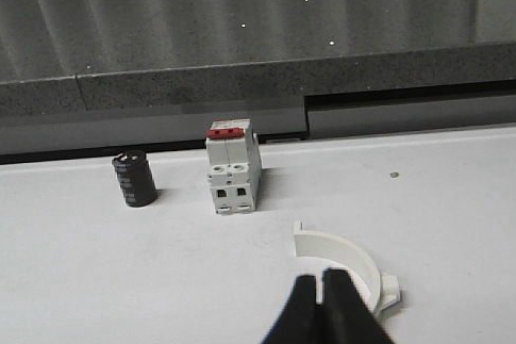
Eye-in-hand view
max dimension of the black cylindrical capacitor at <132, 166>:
5.2 cm.
